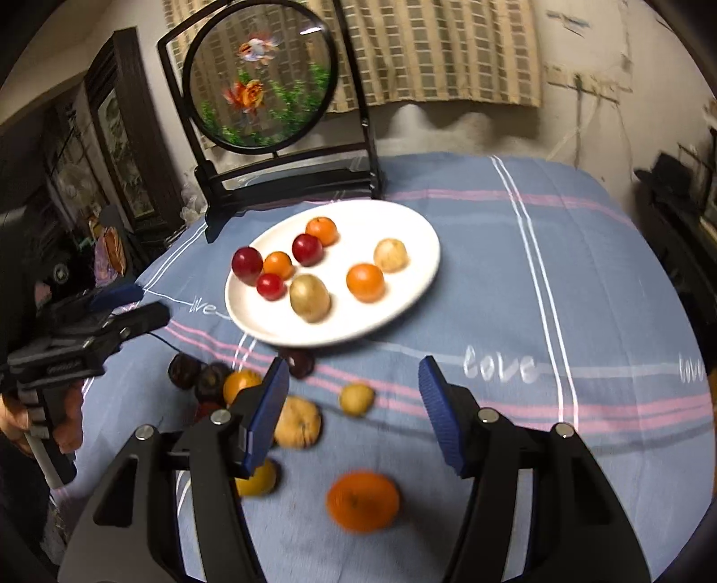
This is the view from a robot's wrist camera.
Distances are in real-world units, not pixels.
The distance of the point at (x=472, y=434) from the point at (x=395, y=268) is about 24.1 cm.
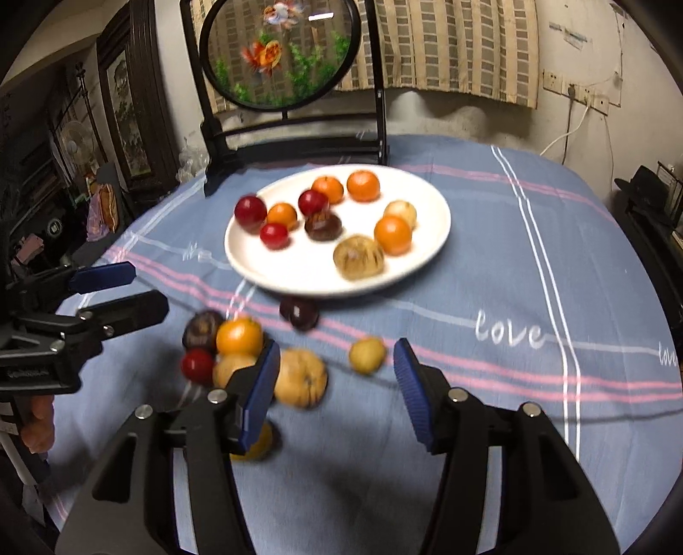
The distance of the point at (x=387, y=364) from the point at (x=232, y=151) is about 54.5 cm.
